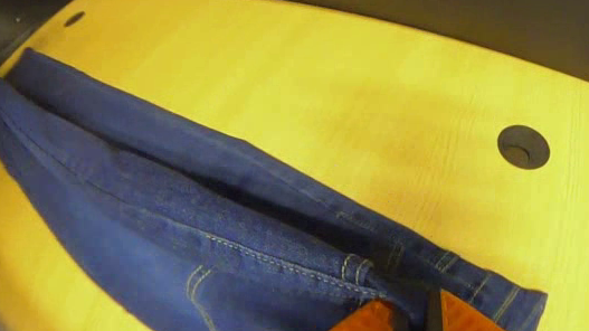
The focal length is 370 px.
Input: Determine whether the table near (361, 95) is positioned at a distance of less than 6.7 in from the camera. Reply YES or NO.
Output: NO
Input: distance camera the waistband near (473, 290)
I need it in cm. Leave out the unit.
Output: 22.3
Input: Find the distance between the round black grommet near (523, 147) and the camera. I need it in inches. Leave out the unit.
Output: 10.9
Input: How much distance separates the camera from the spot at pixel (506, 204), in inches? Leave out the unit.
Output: 10.0
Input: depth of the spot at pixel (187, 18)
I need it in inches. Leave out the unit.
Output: 18.3
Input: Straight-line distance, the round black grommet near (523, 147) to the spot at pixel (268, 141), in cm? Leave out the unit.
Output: 23.6
